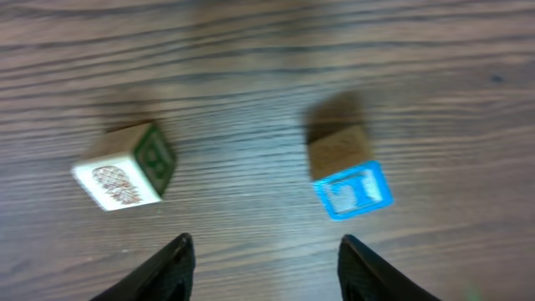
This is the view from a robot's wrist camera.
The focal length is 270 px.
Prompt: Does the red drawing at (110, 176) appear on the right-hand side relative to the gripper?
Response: no

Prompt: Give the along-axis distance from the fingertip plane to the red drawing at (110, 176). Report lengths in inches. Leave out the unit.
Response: 1.3

